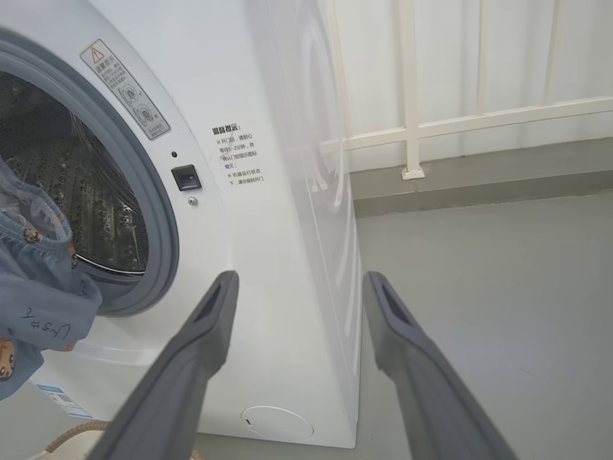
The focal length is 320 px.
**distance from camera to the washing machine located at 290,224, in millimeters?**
244 millimeters

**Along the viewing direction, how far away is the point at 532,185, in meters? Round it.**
0.85 meters

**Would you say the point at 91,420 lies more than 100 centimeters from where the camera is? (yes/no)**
no

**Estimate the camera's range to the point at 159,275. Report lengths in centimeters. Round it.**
32 centimeters

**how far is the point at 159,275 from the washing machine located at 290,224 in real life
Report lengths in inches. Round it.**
7 inches

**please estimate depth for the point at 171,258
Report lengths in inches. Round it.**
12 inches

